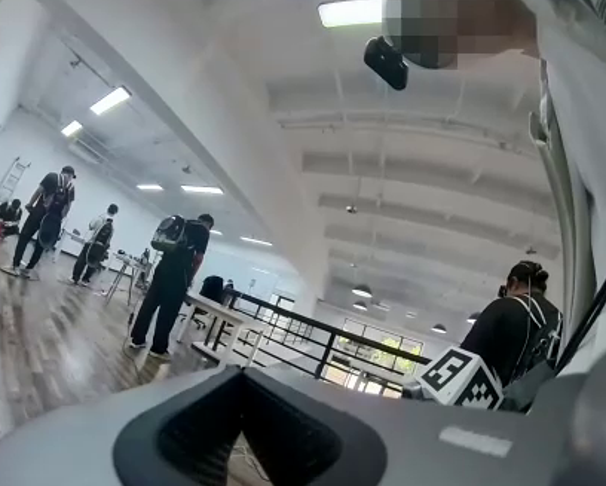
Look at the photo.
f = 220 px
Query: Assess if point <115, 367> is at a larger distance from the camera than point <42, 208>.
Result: no
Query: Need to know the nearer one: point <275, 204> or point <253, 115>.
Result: point <253, 115>
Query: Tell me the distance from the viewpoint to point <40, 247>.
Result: approximately 174 centimetres
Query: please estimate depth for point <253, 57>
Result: approximately 228 centimetres
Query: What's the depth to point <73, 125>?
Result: approximately 286 centimetres
